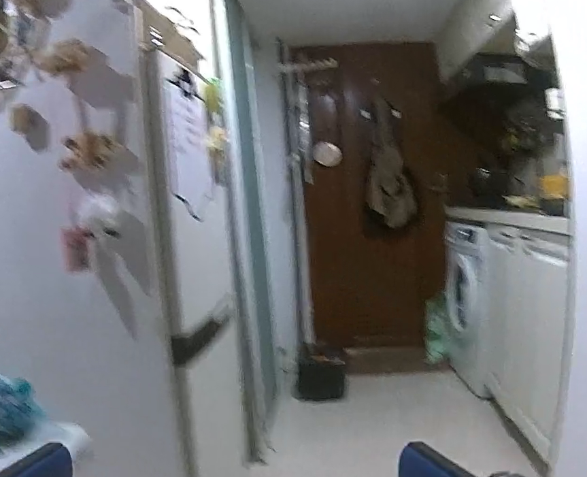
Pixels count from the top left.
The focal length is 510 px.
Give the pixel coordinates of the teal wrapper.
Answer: 8,412
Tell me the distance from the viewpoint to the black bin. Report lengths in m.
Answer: 2.5m
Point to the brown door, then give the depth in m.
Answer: 365,204, 3.1m
